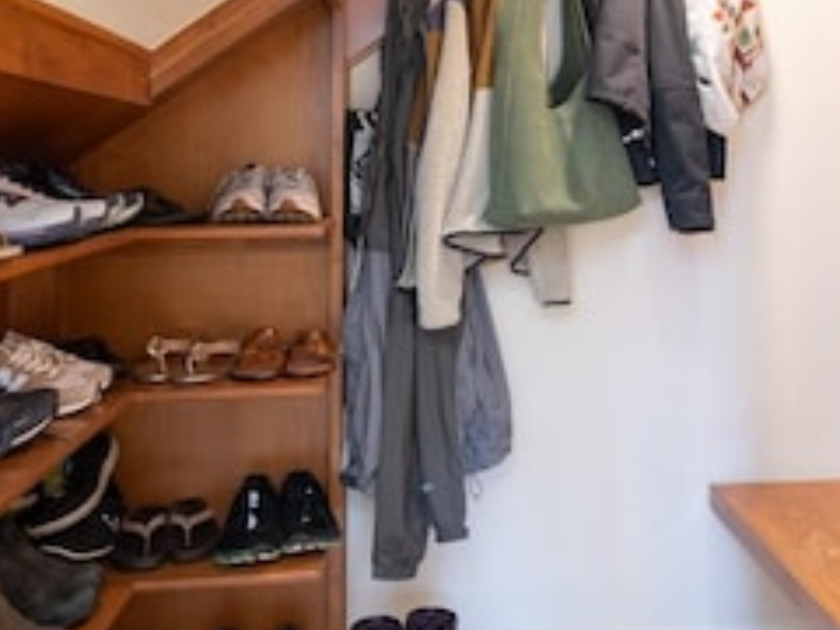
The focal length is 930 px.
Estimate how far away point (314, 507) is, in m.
1.870
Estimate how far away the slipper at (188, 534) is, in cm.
189.9
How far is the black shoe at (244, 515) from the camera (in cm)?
186.3
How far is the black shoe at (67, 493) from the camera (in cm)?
180.0
